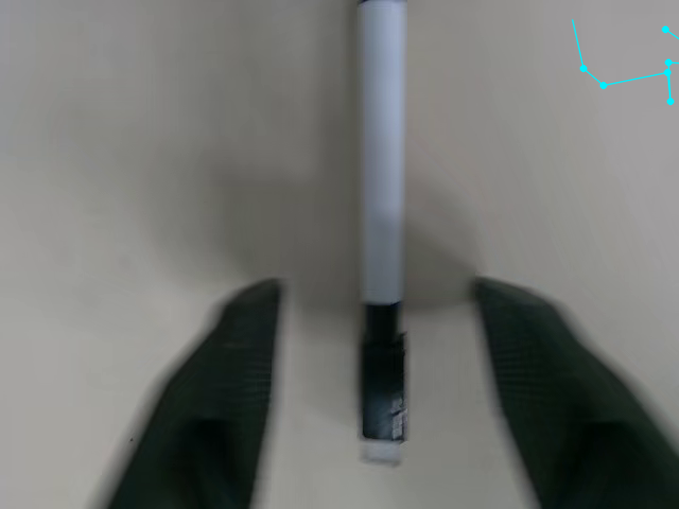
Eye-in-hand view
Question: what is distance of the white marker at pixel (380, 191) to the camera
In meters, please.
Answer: 0.092 m.

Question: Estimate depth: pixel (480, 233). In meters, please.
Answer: 0.094 m.

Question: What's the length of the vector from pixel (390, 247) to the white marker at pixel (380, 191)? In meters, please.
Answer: 0.013 m.

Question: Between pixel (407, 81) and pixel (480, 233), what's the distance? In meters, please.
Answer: 0.037 m.

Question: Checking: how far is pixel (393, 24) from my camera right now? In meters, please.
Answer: 0.083 m.

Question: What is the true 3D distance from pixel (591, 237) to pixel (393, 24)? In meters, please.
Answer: 0.062 m.

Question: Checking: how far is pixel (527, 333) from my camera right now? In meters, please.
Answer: 0.077 m.

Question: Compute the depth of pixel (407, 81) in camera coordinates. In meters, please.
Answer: 0.087 m.

